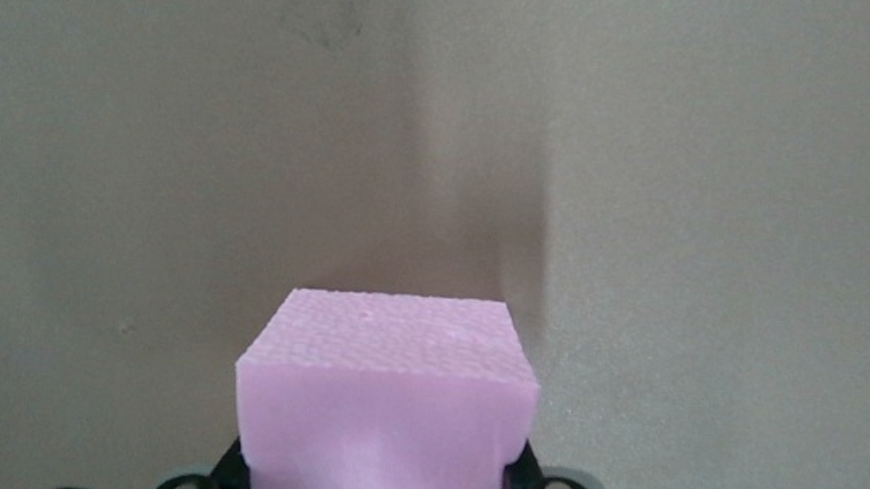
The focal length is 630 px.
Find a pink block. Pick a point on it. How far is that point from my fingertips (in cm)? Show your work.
Where the fingertips would meet: pixel (387, 457), depth ≈ 16.4 cm
Pink block: pixel (386, 407), depth ≈ 12.0 cm
Forward = object depth - fingertip depth = 12.0 - 16.4 = -4.4 cm
Right of the fingertips ≈ 0.3 cm
Down from the fingertips ≈ -2.7 cm
Distance = sqrt(forward^2 + right^2 + down^2) = sqrt((-4.4)^2 + 0.3^2 + (-2.7)^2) = 5.2 cm
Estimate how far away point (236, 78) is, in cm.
17.0
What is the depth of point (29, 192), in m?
0.177
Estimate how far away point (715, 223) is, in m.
0.172
